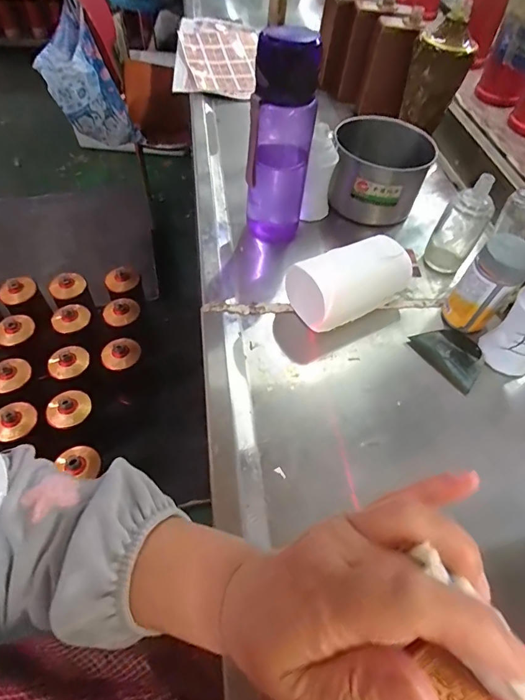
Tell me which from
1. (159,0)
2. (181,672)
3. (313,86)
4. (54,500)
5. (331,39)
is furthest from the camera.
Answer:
(159,0)

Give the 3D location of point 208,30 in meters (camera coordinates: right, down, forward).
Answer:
(-0.110, -0.651, 0.872)

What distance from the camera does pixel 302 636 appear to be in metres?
0.167

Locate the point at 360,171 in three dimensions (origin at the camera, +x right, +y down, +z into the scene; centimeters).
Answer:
(13.0, -23.7, 56.6)

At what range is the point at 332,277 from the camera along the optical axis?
0.457 m

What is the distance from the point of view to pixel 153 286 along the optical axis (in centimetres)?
124.6

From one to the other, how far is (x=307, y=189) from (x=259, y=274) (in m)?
0.135

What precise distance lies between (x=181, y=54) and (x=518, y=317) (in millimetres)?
813

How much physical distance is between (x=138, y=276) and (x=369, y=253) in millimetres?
729

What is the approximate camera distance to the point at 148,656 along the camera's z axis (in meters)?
0.385

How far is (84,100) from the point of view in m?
1.036

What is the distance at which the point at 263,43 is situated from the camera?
415 millimetres

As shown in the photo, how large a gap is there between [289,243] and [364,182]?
0.125 m

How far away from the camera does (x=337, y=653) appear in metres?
0.164

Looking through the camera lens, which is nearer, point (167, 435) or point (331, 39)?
point (331, 39)

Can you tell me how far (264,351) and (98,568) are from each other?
27.5 cm

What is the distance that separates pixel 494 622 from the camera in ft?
0.472

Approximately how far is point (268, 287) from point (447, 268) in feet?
0.795

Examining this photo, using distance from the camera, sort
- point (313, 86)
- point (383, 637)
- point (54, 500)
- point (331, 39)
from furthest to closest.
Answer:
point (331, 39)
point (313, 86)
point (54, 500)
point (383, 637)

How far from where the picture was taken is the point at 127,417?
104.6 cm

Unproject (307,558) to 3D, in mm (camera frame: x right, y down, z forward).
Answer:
(19, 89, 184)

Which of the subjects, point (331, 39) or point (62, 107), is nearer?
point (331, 39)

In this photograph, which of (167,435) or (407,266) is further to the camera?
(167,435)
